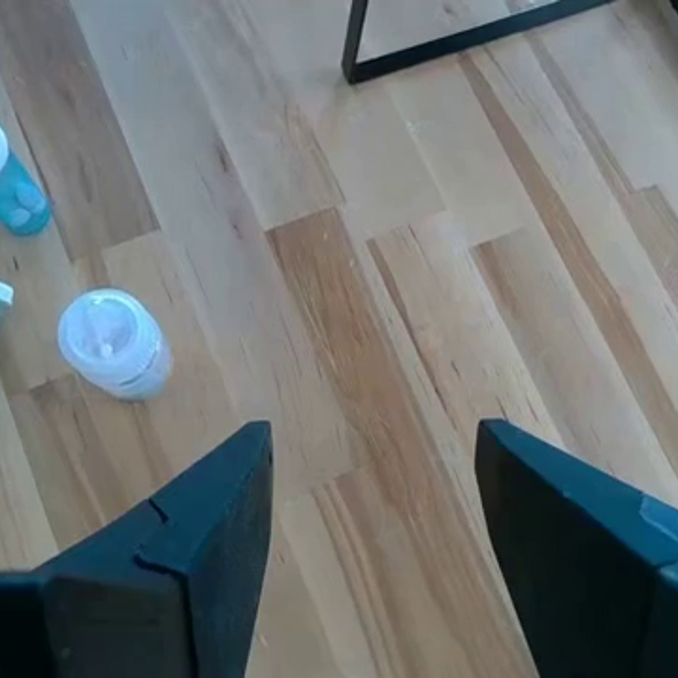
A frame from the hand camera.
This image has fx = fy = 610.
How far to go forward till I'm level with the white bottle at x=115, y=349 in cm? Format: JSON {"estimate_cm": 10.4}
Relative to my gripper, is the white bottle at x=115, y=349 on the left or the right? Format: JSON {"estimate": "left"}
